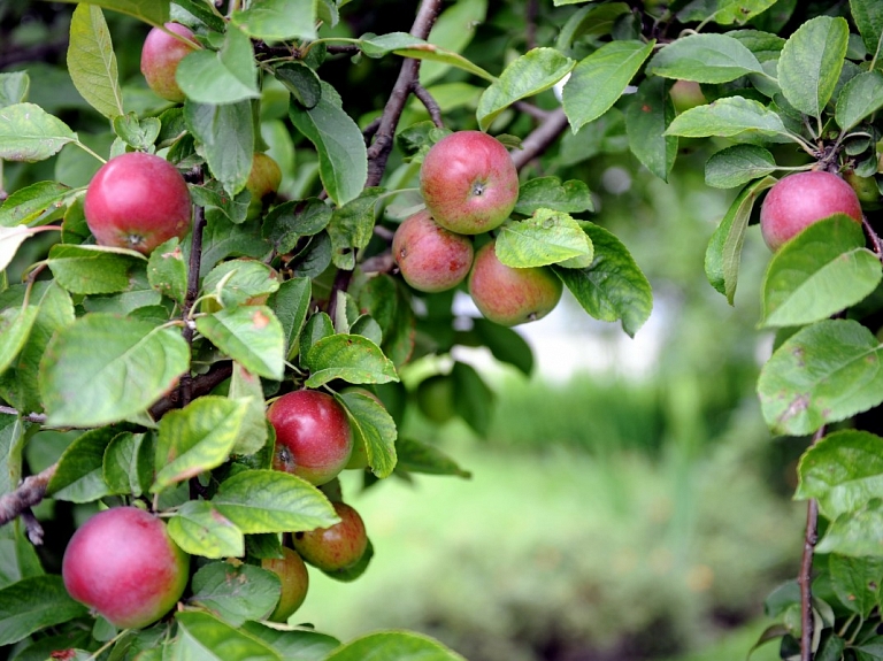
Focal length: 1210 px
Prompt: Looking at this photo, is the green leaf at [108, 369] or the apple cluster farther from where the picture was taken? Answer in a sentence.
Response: That's the apple cluster.

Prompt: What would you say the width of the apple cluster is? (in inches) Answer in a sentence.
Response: That'd be about 3 in.

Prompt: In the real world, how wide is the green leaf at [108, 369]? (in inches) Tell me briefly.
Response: About 2 in.

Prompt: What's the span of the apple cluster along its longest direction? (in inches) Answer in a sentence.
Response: My estimate is 5 in.

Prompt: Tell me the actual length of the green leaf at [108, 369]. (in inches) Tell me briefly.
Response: around 3 in

